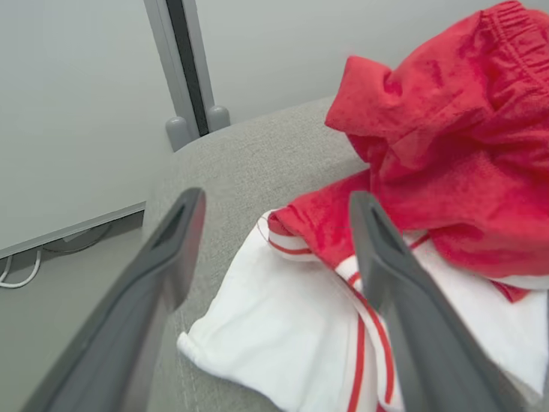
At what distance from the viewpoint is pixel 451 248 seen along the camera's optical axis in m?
0.198

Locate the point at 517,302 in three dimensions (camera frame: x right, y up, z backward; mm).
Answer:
(131, -52, -196)

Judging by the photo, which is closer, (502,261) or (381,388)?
(381,388)

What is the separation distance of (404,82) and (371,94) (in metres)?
0.017

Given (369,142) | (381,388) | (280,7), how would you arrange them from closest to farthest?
1. (381,388)
2. (369,142)
3. (280,7)

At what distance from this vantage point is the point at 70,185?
66.2 cm

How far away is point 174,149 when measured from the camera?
0.699 m

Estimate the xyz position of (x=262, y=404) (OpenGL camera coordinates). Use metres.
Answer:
(-0.006, -0.103, -0.196)

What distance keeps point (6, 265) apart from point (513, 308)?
0.883m

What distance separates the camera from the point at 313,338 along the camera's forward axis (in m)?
0.203

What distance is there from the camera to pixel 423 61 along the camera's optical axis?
0.178 meters

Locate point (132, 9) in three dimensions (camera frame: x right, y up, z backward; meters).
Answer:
(-0.213, 0.294, -0.527)

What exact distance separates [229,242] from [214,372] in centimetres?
9.6

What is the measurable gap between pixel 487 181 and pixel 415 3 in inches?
26.29

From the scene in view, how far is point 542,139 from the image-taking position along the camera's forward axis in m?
0.162

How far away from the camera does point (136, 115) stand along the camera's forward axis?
0.631 metres

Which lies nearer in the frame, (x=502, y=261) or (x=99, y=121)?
(x=502, y=261)

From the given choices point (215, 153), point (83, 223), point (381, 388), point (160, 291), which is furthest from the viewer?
point (83, 223)

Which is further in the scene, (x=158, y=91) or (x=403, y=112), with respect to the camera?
(x=158, y=91)

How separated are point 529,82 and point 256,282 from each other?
185 millimetres

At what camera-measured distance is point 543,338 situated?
0.592ft

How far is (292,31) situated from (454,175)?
544 mm

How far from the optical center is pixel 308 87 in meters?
0.731
